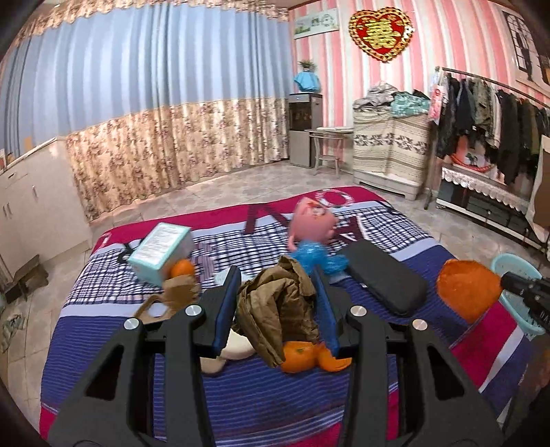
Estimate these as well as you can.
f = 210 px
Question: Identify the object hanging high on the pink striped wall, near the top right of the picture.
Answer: It is a red and gold heart-shaped decoration.

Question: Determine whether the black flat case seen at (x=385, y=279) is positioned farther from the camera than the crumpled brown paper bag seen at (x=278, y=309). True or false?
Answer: true

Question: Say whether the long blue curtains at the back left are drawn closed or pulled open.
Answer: The long blue curtains are drawn closed.

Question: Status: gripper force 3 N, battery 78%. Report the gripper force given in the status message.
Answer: 3 N

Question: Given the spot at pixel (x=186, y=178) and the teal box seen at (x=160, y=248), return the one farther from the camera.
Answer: the spot at pixel (x=186, y=178)

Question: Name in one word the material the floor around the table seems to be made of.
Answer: Tile

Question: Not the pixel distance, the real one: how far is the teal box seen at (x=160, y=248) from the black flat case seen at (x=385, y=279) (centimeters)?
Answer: 35cm

